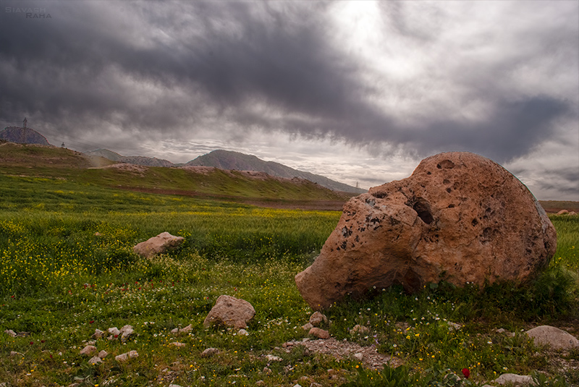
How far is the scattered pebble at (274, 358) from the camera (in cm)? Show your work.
Edge pixels: (265, 357), (281, 358)
True span ~ 29.3 cm
Apparent span = sqrt((281 - 265)**2 + (358 - 357)**2) = 16 px
Focal length ~ 330 px
Distance = focal length * true span / apparent span = 330 * 29.3 / 16 = 604.3 cm
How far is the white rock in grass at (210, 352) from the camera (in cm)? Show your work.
Edge pixels: (200, 354), (218, 349)
True span ~ 36.0 cm
Apparent span = sqrt((218 - 200)**2 + (354 - 349)**2) = 19 px
Distance = focal length * true span / apparent span = 330 * 36.0 / 19 = 625.3 cm
